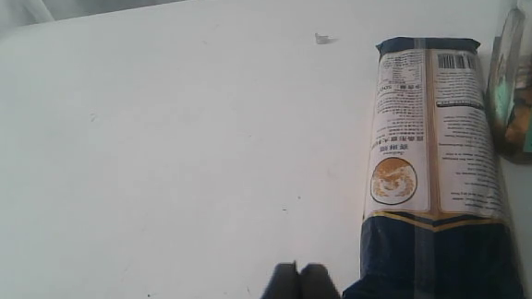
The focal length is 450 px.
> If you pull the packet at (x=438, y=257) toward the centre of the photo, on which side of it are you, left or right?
Left.
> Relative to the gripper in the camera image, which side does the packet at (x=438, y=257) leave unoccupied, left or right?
Left.
